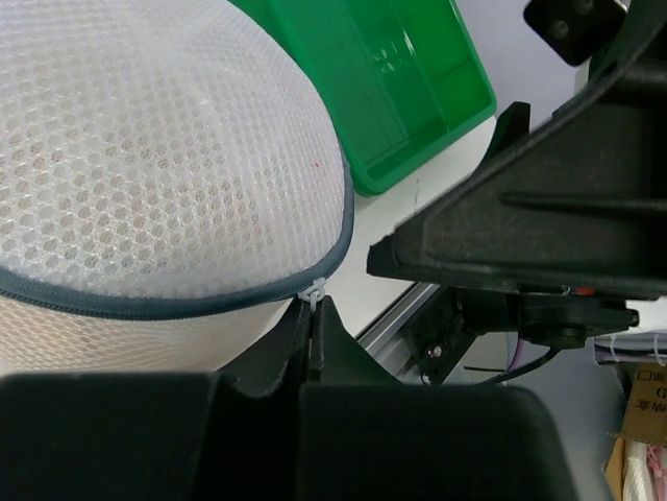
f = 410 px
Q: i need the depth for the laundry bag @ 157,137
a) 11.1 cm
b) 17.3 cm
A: a
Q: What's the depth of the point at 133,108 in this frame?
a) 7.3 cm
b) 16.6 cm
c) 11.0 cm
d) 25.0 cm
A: c
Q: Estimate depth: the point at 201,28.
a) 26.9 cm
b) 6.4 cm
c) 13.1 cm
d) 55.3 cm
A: c
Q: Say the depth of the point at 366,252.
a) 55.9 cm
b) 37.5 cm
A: b
